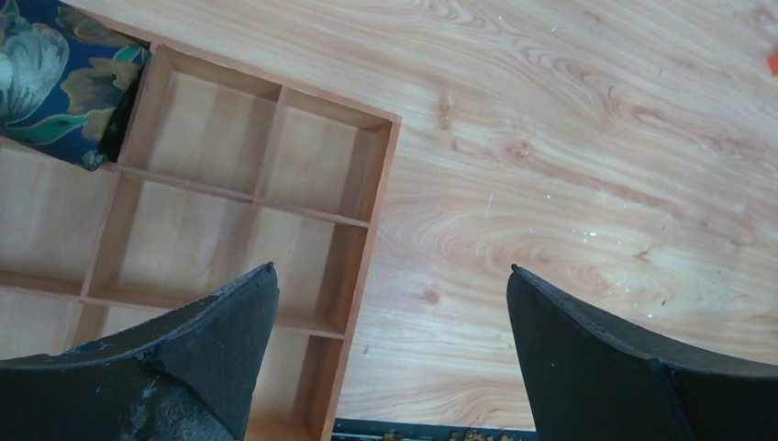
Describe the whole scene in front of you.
You are looking down at a light wood-grain surface, with your two dark gripper fingers apart and nothing held between them. On the left is a tray split into square compartments, mostly empty, with a dark blue flower-patterned item at its upper left. The rest of the surface is mostly clear apart from small specks, with a bit of something red at the right edge and a dark patterned strip along the bottom.
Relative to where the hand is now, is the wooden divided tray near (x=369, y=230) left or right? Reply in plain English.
It's left for the wooden divided tray near (x=369, y=230).
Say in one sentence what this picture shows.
A view from above of a wood-grain surface with a divided wooden tray on the left, a dark blue floral fabric item at the upper left, and two dark gripper fingers at the bottom.
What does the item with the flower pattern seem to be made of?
Fabric
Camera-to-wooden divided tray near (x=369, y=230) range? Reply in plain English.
Roughly 11.7 inches from the viewpoint.
